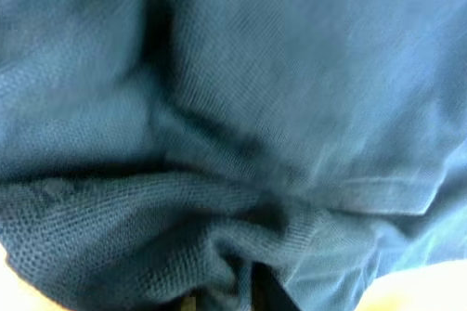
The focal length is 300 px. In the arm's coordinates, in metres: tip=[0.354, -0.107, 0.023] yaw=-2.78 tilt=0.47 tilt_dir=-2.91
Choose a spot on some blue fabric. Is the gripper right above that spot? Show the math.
Blue fabric: at (226, 279)
Spot straight below the gripper: (223, 274)
Gap right in the picture ≈ 0.000 m
Gap up in the picture ≈ 0.000 m
Picture right, in the arm's axes = (cos(yaw), sin(yaw)) = (cos(-2.78), sin(-2.78)) = (-0.935, -0.354)
Picture up, in the arm's axes = (-sin(yaw), cos(yaw)) = (0.354, -0.935)
Move = gap right · picture right + gap up · picture up = 0.000 · (-0.935, -0.354) + 0.000 · (0.354, -0.935) = (0.000, 0.000) m
Goal = tip + move = (0.354, -0.107) + (0.000, 0.000) = (0.354, -0.107) m
Length of the move = √(0.000² + 0.000²) = 0.000 m
Lined up (within 0.02 m)? 0.000 < 0.02, so yes
